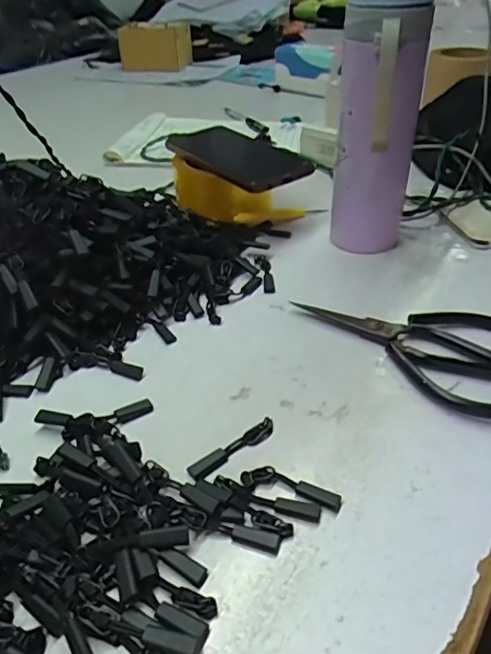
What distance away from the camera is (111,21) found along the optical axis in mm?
2250

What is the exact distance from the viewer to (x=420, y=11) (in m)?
0.349

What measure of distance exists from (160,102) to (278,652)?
915 mm

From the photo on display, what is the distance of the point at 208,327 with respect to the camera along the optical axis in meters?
0.397

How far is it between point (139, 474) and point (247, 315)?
0.172 metres

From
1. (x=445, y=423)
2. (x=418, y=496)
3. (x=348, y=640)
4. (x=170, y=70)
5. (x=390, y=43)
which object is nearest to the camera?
(x=348, y=640)

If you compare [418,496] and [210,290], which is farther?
[210,290]

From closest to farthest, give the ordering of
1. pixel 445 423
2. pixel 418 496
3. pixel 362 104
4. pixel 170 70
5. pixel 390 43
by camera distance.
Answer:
pixel 418 496 < pixel 445 423 < pixel 390 43 < pixel 362 104 < pixel 170 70

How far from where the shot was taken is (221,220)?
52.0cm

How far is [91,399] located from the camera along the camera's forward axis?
1.135ft

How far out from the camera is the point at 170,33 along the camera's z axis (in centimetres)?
105.3

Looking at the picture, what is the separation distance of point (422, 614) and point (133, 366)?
8.93 inches

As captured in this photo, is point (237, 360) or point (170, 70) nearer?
point (237, 360)

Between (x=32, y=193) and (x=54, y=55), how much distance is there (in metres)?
1.969

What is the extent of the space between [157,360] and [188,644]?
19.0 cm

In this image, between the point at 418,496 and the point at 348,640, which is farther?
the point at 418,496

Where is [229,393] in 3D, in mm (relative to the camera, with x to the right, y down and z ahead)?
(-10, 44, 340)

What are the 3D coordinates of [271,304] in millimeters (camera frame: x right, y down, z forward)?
(21, -18, 419)

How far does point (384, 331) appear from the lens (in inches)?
14.59

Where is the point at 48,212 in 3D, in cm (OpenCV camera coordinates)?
(-14.0, -8.2, 36.9)

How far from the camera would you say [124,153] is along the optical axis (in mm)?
675

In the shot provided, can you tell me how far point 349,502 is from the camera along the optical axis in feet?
0.900

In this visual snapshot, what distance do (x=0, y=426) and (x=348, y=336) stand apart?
243mm
